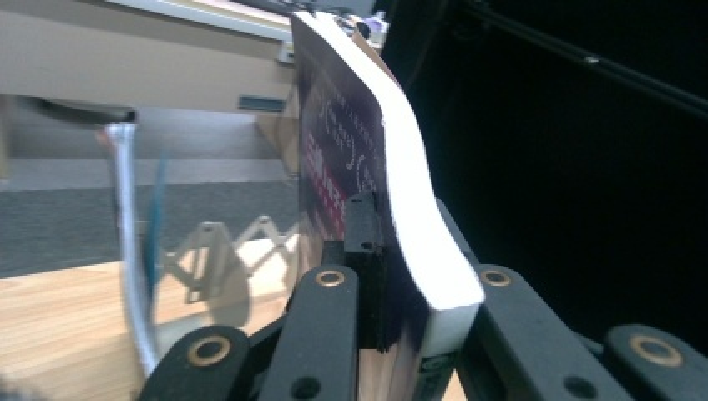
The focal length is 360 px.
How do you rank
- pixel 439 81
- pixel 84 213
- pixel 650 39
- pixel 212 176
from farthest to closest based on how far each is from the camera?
pixel 212 176 → pixel 439 81 → pixel 84 213 → pixel 650 39

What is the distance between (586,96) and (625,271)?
0.540 metres

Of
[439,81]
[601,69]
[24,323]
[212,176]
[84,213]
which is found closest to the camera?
[24,323]

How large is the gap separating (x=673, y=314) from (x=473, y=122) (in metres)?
0.905

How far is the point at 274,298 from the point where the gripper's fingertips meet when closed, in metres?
0.460

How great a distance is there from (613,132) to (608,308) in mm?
537

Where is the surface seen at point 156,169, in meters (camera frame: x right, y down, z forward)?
(-0.898, -0.140, 1.627)

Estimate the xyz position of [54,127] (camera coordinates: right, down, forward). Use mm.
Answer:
(-1345, -325, 1605)

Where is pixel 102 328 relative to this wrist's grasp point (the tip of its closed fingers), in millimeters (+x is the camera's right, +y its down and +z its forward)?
(-301, 140, 302)

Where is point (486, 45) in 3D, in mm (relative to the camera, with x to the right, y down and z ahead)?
(511, -599, 1396)

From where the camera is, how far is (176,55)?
1.340 m

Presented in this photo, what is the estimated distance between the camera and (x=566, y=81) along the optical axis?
1145 mm

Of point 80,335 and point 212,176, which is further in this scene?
point 212,176

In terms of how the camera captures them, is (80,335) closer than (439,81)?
Yes

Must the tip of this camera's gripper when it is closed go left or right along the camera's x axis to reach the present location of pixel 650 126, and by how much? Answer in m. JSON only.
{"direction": "right", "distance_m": 0.798}

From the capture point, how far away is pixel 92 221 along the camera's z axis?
4.217ft

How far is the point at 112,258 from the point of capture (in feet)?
3.927

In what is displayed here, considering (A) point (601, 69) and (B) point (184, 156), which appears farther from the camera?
(B) point (184, 156)

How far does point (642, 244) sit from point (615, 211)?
4.47 inches

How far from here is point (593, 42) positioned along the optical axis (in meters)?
1.064

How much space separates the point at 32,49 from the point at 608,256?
74.52 inches

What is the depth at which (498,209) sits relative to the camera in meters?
1.425

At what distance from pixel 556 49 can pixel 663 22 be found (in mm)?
260

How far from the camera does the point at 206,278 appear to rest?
43.7 centimetres

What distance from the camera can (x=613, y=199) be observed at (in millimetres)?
1073

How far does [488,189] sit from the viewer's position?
146.3 cm

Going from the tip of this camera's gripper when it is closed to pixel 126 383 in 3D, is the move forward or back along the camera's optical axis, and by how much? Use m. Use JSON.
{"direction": "forward", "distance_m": 0.266}
